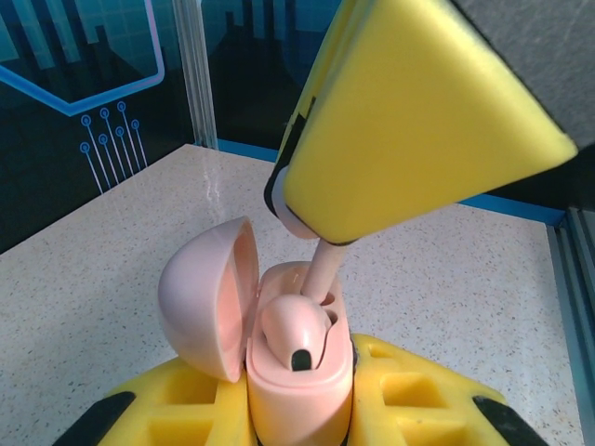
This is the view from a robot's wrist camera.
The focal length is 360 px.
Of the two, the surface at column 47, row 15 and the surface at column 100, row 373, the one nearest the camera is the surface at column 100, row 373.
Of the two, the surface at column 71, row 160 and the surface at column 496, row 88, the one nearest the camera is the surface at column 496, row 88.
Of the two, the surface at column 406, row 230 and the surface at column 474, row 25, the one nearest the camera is the surface at column 474, row 25.
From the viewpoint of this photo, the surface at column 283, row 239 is 53.2 cm away.
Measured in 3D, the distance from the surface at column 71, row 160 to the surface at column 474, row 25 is 65.5 cm.
